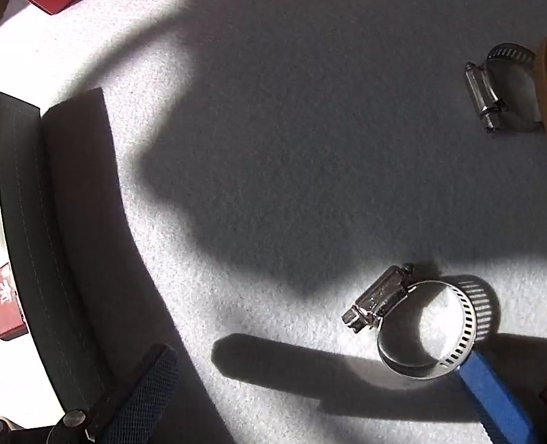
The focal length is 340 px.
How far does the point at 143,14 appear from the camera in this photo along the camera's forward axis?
0.15m

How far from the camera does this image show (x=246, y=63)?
0.427 feet

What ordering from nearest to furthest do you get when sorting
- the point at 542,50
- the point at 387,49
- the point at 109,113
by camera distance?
the point at 542,50 → the point at 387,49 → the point at 109,113

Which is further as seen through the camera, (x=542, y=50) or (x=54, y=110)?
(x=54, y=110)

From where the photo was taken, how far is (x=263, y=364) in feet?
0.39

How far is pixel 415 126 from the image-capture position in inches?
4.44

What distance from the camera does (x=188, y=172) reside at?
13.1cm

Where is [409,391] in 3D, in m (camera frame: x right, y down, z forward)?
(0.049, 0.062, 0.105)

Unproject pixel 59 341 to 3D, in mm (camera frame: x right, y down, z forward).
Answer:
(-92, 46, 113)

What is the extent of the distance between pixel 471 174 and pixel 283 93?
7.8 cm

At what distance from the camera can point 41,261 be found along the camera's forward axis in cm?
12.4

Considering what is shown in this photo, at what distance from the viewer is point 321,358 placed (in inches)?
4.45

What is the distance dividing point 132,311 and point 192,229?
4.6 centimetres

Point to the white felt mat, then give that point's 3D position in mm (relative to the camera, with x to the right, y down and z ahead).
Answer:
[273, 124], at (-1, -37, 125)

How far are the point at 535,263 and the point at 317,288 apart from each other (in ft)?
0.28

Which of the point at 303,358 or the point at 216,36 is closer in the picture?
the point at 303,358

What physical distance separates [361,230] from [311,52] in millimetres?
76

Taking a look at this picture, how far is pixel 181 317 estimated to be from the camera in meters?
0.13
